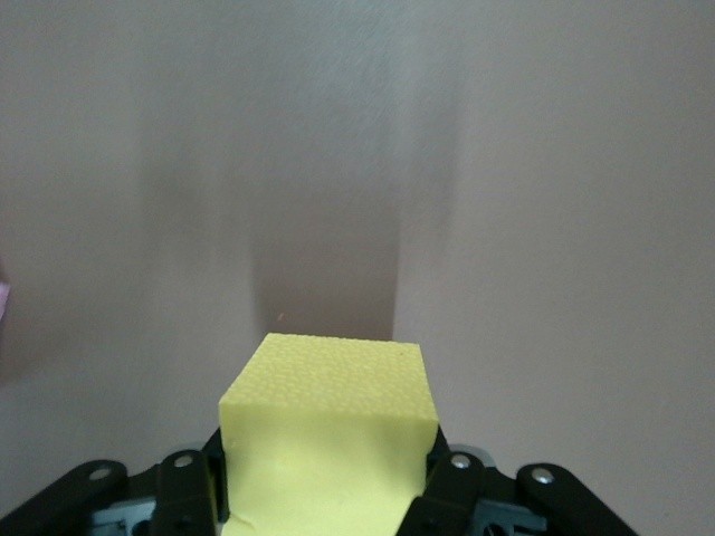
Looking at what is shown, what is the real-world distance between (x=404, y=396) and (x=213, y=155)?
0.14 m

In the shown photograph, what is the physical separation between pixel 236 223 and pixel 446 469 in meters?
0.15

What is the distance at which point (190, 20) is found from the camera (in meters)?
0.19

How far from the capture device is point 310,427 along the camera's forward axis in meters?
0.12

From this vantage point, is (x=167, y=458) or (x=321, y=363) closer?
(x=167, y=458)

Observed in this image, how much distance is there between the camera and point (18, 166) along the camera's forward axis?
0.20 metres

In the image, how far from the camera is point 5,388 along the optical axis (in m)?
0.21

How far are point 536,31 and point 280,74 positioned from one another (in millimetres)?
120

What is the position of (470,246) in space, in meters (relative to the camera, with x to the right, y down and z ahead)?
(0.055, -0.013, 0.217)

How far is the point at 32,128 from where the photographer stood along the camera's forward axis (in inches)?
7.66

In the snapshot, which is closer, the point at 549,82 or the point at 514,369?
the point at 549,82

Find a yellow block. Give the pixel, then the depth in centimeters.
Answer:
[326,441], 11.6 centimeters

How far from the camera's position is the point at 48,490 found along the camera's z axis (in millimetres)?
100

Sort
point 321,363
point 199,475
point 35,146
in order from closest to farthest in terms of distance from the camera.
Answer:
point 199,475, point 321,363, point 35,146

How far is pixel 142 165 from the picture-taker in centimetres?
20.0

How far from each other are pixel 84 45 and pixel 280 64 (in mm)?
86

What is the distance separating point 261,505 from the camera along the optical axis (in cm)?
12.0

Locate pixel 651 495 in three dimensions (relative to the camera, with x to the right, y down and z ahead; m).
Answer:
(0.169, 0.129, 0.249)
